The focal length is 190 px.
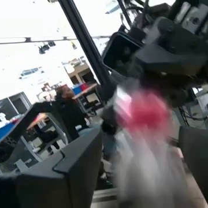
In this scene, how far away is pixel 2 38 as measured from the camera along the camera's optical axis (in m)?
3.653

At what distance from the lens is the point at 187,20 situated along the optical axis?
174 millimetres

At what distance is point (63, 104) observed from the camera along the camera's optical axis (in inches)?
29.70

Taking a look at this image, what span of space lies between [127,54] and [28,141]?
391.8cm

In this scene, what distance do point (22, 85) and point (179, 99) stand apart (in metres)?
4.586

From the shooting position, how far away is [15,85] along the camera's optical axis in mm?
4301

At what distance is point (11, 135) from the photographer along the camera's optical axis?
70.1 cm

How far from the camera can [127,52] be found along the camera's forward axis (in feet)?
0.749

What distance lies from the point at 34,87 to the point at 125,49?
4.547m

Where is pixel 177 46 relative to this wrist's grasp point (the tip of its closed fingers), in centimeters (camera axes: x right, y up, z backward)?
(4.3, 7.1, -5.6)

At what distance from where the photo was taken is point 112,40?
0.227 metres

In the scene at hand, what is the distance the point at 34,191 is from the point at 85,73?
16.466 feet

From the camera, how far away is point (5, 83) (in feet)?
13.826

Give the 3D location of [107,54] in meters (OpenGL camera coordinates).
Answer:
(0.004, 0.061, -0.234)

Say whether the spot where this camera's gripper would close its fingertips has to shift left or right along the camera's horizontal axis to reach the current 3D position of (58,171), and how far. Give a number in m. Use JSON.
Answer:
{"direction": "left", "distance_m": 0.037}

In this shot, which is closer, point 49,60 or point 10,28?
point 10,28

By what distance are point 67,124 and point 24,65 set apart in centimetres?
411.1

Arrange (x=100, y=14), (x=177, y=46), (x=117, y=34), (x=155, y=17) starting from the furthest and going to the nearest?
(x=100, y=14), (x=155, y=17), (x=117, y=34), (x=177, y=46)

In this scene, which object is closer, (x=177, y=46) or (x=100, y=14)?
(x=177, y=46)

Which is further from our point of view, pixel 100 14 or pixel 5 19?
pixel 100 14

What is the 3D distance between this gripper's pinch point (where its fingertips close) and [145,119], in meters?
0.020

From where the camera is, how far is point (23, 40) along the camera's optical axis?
13.315 feet

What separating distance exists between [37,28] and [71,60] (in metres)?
1.059

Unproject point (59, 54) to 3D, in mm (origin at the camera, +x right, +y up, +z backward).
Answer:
(-1077, 1237, -4793)

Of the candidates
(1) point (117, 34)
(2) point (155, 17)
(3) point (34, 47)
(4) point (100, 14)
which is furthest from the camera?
(3) point (34, 47)

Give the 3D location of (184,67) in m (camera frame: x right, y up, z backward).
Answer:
(0.065, 0.030, -0.145)

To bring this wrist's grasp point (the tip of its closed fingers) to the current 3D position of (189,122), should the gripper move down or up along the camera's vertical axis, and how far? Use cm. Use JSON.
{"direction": "down", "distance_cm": 23.6}
